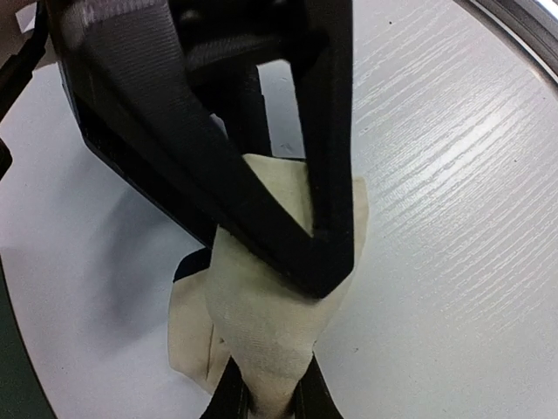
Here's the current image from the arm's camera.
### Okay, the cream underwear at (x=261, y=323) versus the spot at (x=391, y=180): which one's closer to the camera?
The cream underwear at (x=261, y=323)

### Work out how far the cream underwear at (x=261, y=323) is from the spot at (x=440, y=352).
Roughly 70 mm

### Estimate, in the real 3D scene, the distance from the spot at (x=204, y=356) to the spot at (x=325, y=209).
Roughly 78 mm

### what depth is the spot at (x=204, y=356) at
Roughly 104 mm

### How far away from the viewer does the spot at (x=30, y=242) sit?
Roughly 188 mm

